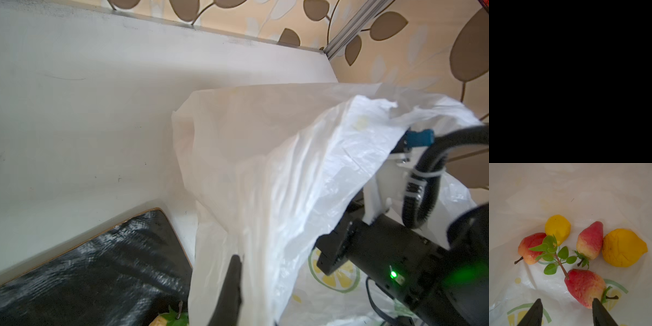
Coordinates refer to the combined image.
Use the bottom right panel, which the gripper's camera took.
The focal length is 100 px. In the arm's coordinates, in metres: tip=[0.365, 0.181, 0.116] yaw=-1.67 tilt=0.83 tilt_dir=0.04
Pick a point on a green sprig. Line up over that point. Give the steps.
Green sprig: pixel (552, 253)
Spot straight below the gripper: (572, 296)
Error right in the picture: about -0.037 m
Error up in the picture: about 0.072 m
Picture right, in the arm's axes = (cos(yaw), sin(yaw)) = (cos(-1.67), sin(-1.67)) = (-0.099, -0.995)
Picture up, in the arm's axes = (-sin(yaw), cos(yaw)) = (0.995, -0.099)
Move = error right * picture right + error up * picture up = -0.037 * (-0.099, -0.995) + 0.072 * (0.995, -0.099) = (0.075, 0.030) m
Goal = tip + move = (0.365, 0.181) + (0.075, 0.030) = (0.440, 0.211) m
Distance to move = sqrt(0.075^2 + 0.030^2) = 0.081 m
Lined up to begin with (within 0.02 m)? 0.081 >= 0.02, so no
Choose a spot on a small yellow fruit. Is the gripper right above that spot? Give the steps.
Small yellow fruit: pixel (558, 228)
Spot straight below the gripper: (572, 296)
Error right in the picture: about -0.027 m
Error up in the picture: about 0.123 m
Picture right, in the arm's axes = (cos(yaw), sin(yaw)) = (cos(-1.67), sin(-1.67)) = (-0.099, -0.995)
Picture up, in the arm's axes = (-sin(yaw), cos(yaw)) = (0.995, -0.099)
Move = error right * picture right + error up * picture up = -0.027 * (-0.099, -0.995) + 0.123 * (0.995, -0.099) = (0.125, 0.015) m
Goal = tip + move = (0.365, 0.181) + (0.125, 0.015) = (0.490, 0.196) m
Distance to move = sqrt(0.125^2 + 0.015^2) = 0.126 m
Lined up (within 0.02 m)? 0.126 >= 0.02, so no
